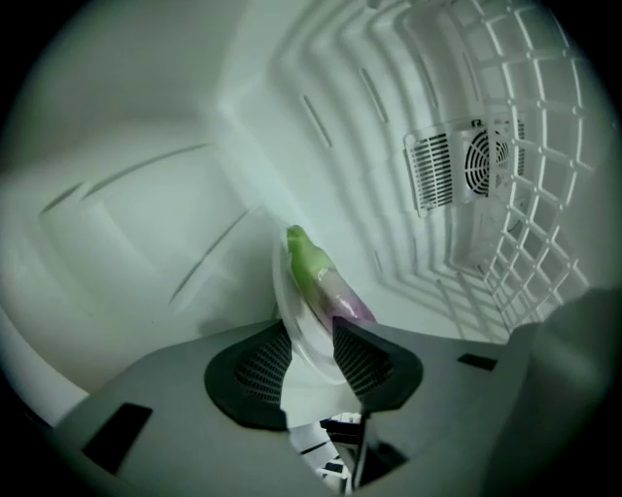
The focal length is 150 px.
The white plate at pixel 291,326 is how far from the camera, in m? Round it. 0.09 m
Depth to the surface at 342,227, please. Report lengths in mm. 202 mm
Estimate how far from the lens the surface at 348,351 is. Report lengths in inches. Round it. 3 in
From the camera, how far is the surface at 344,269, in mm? 249 mm
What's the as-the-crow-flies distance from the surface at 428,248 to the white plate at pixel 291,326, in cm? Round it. 24 cm
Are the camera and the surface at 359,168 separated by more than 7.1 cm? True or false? True
